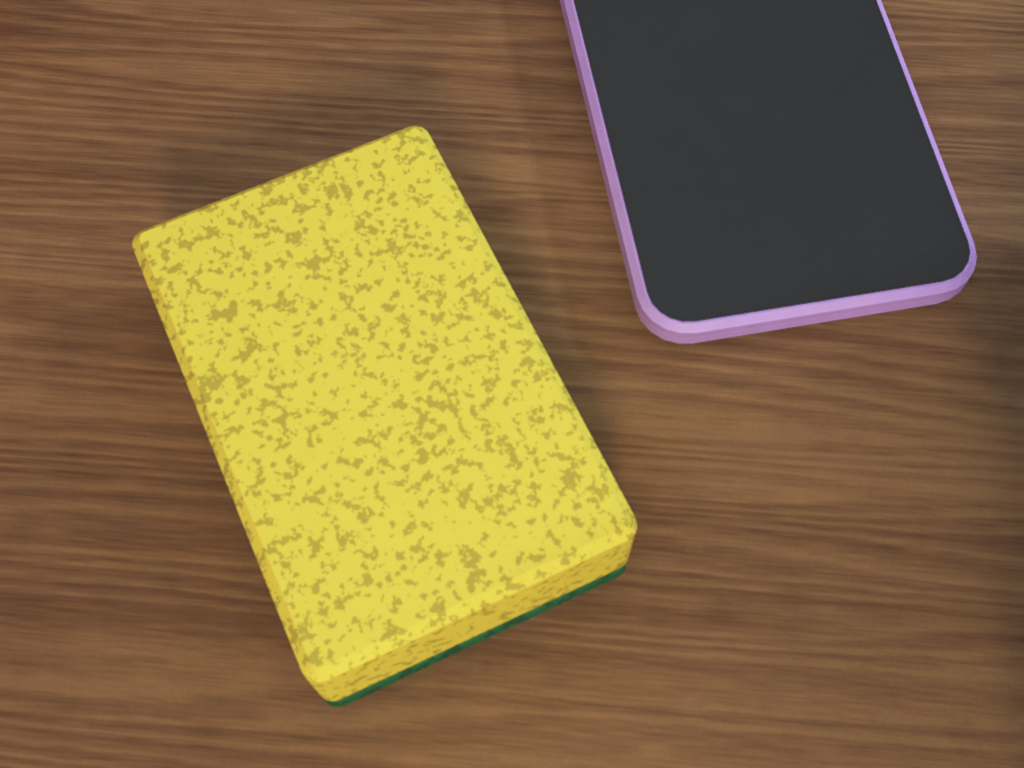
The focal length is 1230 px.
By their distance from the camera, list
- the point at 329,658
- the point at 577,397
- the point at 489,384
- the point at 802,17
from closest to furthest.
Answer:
the point at 329,658 → the point at 489,384 → the point at 577,397 → the point at 802,17

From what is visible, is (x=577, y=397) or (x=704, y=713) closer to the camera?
(x=704, y=713)

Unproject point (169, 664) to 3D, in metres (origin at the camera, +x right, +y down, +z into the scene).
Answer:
(-0.067, 0.055, 0.240)

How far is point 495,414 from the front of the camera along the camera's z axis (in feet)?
0.756

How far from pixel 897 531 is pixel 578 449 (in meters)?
0.072

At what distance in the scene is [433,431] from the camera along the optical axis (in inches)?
9.02

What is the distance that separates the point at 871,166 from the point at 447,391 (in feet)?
0.378

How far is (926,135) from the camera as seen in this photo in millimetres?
280

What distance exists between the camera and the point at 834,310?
0.264 meters

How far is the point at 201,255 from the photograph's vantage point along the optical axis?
245mm

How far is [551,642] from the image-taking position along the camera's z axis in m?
0.241

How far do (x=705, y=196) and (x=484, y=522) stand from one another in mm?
97

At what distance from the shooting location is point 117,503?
25.3 centimetres

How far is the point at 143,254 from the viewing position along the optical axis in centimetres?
24.5

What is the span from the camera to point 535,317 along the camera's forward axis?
271 mm

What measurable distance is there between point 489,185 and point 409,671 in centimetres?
11.4

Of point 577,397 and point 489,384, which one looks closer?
point 489,384

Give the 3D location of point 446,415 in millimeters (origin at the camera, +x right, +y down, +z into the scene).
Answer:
(-12, 6, 230)

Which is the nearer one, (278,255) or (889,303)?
(278,255)

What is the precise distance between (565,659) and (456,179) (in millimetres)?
114

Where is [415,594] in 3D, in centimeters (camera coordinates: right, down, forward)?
(-1.7, 3.7, 21.6)

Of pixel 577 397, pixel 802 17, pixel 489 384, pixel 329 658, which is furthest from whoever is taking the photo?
pixel 802 17

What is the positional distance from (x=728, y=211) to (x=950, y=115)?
6.5 centimetres
